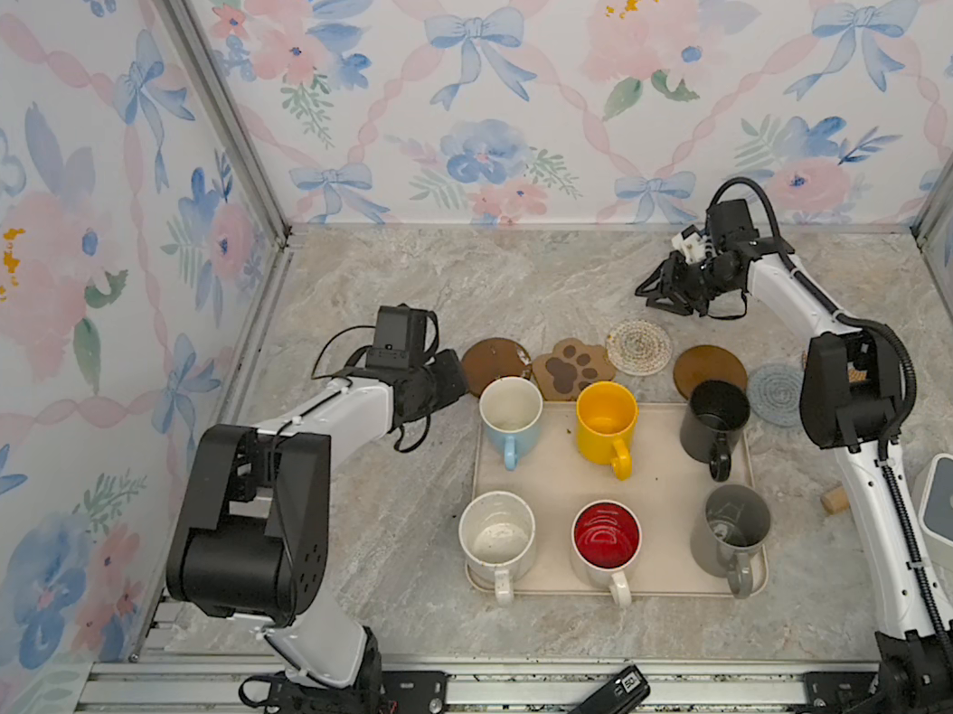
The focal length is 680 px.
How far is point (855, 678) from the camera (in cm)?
77.2
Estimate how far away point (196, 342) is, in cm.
99.3
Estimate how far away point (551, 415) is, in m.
1.00
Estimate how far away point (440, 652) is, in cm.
79.9
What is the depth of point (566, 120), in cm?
109.1
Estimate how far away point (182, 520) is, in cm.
47.6
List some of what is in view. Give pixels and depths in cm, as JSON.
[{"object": "beige serving tray", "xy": [555, 472], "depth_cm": 95.3}, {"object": "black handheld device", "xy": [627, 687], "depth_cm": 73.5}, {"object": "grey mug", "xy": [731, 522], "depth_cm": 87.4}, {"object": "red interior white mug", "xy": [607, 535], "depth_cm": 86.4}]
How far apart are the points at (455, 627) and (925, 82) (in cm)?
102.8
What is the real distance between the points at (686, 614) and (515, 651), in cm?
21.0
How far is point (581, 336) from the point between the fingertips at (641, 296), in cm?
12.3
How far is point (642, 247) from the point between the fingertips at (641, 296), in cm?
12.9
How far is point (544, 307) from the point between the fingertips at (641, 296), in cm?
16.1
